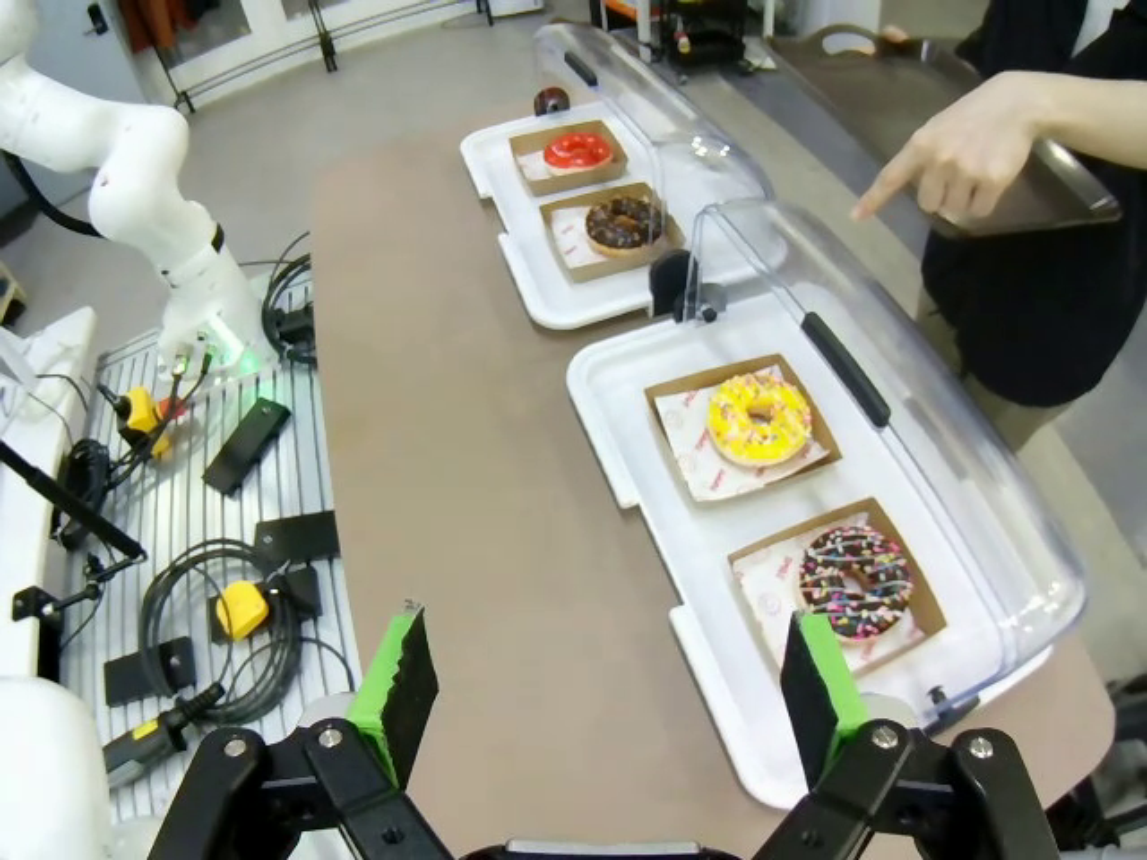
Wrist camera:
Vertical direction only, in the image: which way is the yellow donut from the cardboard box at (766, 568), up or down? Up.
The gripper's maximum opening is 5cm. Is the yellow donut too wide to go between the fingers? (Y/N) Y.
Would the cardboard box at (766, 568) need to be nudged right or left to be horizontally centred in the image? Left.
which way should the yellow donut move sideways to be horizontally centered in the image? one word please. Left.
